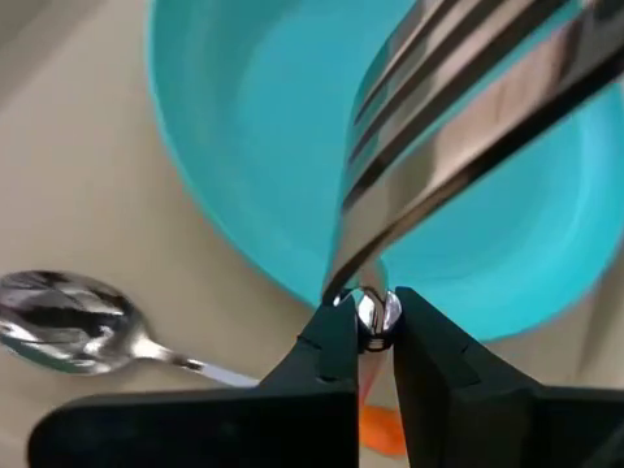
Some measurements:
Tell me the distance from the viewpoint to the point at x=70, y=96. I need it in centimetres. ~19.7 cm
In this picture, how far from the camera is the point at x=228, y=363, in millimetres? ~183 mm
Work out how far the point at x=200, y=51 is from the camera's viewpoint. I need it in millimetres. ~202 mm
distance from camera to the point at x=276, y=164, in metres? ~0.207 m
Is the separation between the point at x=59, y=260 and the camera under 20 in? Yes
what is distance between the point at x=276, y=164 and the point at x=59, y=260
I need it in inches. ~4.0 in
